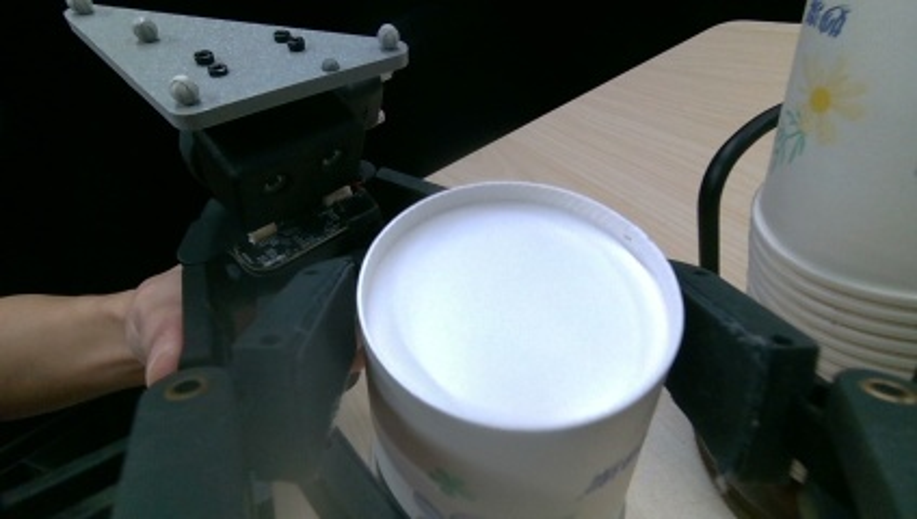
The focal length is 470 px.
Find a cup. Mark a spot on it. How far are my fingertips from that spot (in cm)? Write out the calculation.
Where the fingertips would meet: pixel (494, 286), depth ≈ 11.2 cm
Cup: pixel (520, 310), depth ≈ 7.2 cm
Forward = object depth - fingertip depth = 7.2 - 11.2 = -4.0 cm
Right of the fingertips ≈ 0.1 cm
Down from the fingertips ≈ 0.1 cm
Total distance = √(forward² + right² + down²) = √((-4.0)² + 0.1² + 0.1²) = 4.0 cm
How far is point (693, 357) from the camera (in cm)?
7.8
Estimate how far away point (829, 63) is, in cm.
10.2
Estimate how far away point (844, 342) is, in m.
0.123
